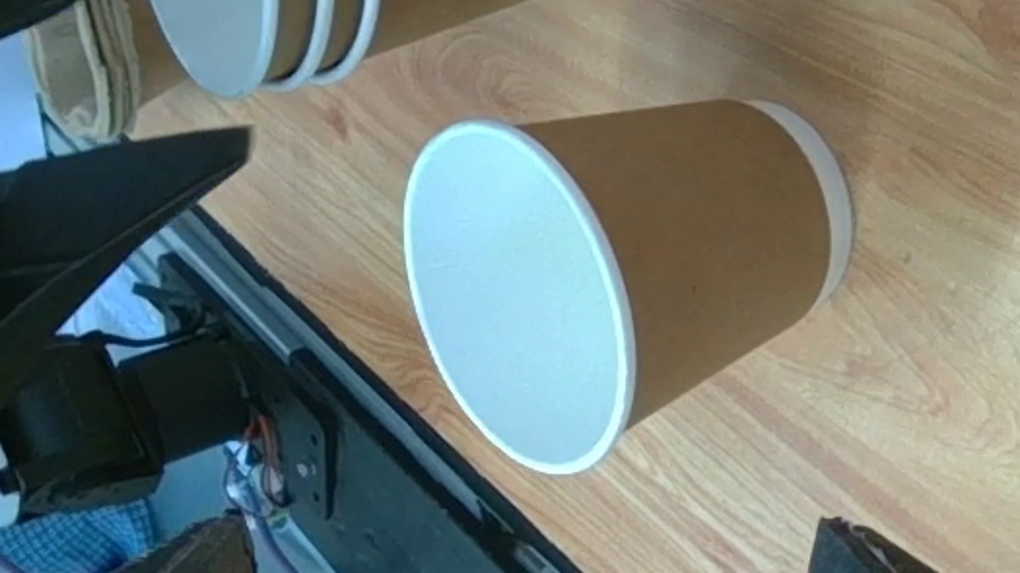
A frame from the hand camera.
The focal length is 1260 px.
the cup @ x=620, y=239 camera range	27 cm.
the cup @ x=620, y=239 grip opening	7 cm.
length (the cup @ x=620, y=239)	11 cm.
